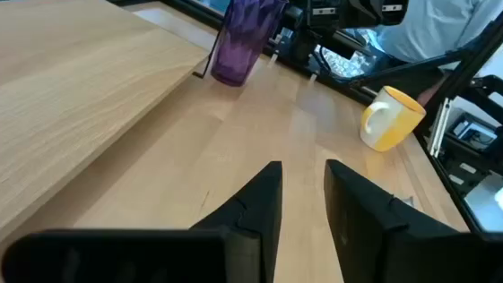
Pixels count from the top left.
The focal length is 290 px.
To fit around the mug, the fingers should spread 11.6 centimetres.
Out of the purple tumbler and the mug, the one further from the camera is the mug.
